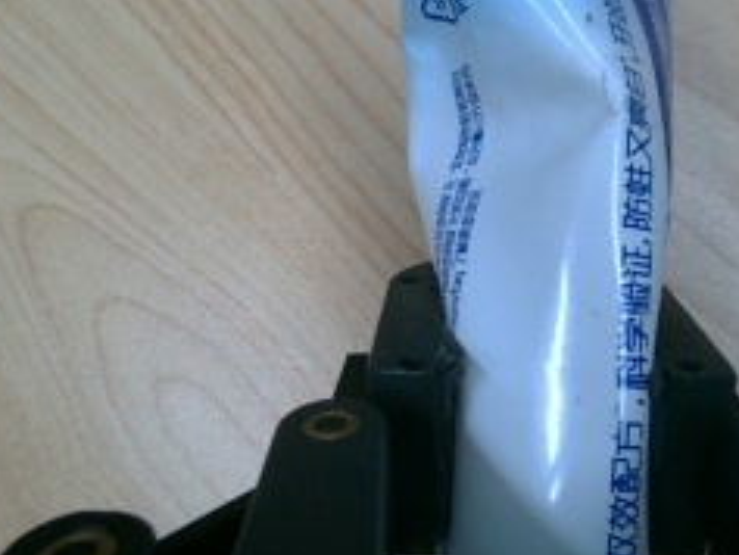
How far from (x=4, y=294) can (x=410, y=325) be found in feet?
0.357

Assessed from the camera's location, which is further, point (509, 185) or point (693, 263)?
point (693, 263)

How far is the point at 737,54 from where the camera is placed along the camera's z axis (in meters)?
0.125

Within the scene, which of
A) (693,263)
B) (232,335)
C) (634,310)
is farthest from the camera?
(232,335)

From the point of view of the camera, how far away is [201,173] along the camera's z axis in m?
0.150

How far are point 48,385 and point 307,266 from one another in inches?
2.30

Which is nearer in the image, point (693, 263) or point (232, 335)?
point (693, 263)

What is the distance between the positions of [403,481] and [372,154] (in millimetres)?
81

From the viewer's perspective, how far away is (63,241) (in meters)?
0.154

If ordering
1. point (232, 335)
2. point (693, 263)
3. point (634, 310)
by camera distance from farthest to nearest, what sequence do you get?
point (232, 335)
point (693, 263)
point (634, 310)

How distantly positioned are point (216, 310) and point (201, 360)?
10mm

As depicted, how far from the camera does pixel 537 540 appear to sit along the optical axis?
0.067m

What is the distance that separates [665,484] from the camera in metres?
0.071

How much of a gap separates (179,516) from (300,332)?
41mm

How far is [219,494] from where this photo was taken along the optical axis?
0.132m

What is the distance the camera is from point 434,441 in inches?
2.91

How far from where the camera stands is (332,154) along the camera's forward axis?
143 mm

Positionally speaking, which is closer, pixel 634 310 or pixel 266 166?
pixel 634 310

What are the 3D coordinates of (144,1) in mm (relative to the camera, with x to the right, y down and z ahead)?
(-50, -63, 164)

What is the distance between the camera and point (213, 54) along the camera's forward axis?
15.6 cm

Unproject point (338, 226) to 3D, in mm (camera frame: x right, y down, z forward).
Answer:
(-6, -10, 139)

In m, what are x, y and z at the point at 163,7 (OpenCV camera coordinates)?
(-0.046, -0.061, 0.163)
